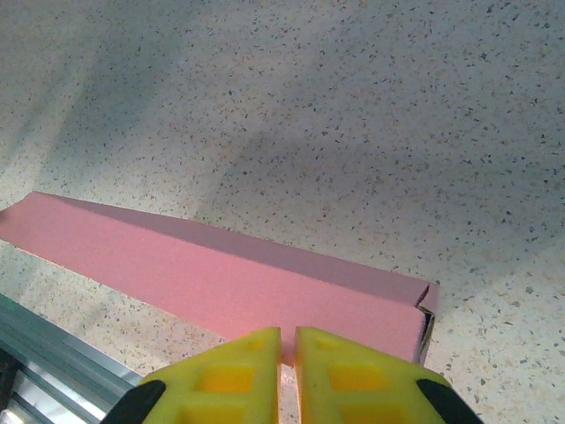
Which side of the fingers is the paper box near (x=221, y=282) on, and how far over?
Close to 2.5 cm left.

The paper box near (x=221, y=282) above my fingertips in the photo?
Yes.

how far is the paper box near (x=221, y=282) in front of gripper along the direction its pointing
The paper box near (x=221, y=282) is 3.7 cm ahead.

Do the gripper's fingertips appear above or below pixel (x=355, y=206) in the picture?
In the picture, the gripper's fingertips are below pixel (x=355, y=206).

